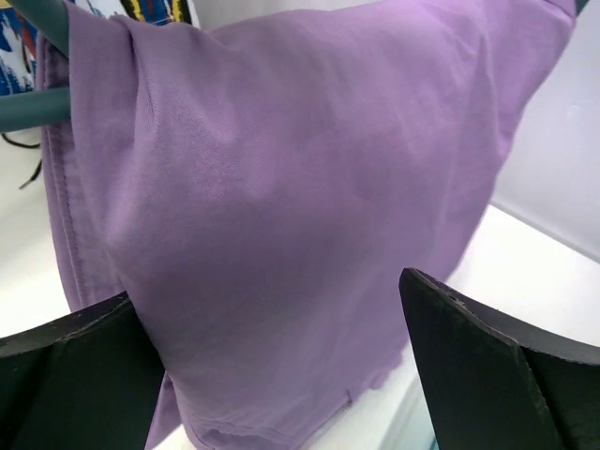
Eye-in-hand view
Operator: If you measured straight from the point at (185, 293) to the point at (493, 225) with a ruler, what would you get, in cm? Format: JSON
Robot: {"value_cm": 57.5}
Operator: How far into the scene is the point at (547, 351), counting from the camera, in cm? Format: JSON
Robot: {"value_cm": 7.0}
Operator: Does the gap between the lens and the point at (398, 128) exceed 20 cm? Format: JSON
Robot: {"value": false}
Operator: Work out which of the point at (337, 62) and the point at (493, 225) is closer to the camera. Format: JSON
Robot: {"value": "point at (337, 62)"}
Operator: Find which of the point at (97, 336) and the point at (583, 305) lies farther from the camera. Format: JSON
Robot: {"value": "point at (583, 305)"}
